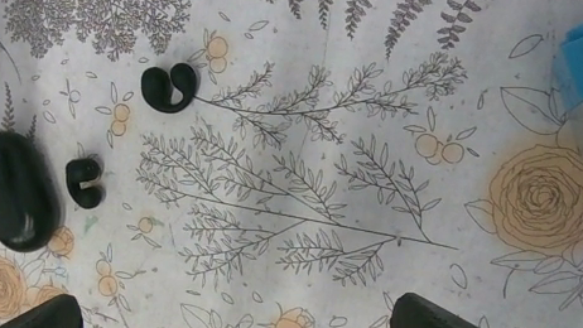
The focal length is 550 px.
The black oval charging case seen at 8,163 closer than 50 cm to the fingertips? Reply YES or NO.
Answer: YES.
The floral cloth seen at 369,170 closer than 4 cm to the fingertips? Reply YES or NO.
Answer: NO.
